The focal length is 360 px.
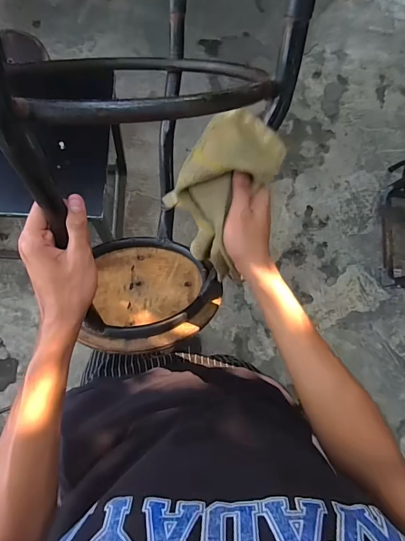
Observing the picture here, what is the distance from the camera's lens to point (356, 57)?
5.407 feet

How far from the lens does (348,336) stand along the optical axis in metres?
1.551

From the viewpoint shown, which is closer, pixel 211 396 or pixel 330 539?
pixel 330 539

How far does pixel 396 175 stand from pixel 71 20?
1659mm

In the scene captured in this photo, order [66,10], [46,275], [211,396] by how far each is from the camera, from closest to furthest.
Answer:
1. [46,275]
2. [211,396]
3. [66,10]

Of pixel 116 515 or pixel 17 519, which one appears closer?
pixel 116 515

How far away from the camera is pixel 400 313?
158.6 cm

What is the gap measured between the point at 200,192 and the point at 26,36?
122.1cm

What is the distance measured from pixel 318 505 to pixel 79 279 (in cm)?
26.1

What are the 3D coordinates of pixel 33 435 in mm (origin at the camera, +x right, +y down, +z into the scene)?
(-159, 153, 345)

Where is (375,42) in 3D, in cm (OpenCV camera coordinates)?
(82.8, -109.1, 166.9)

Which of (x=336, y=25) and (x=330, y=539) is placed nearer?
(x=330, y=539)

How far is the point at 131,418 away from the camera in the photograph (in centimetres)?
43.0

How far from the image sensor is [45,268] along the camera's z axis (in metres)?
0.334

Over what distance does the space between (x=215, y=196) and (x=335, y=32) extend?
1761 mm

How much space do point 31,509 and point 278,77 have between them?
0.466 meters

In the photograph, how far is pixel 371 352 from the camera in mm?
1539

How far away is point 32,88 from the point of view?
755 millimetres

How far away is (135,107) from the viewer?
0.820ft

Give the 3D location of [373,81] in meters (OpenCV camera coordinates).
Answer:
(0.803, -0.893, 1.659)

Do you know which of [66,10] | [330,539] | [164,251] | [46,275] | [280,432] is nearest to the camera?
[330,539]

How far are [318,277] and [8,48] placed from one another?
1460 millimetres

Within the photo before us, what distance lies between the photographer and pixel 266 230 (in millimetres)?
409
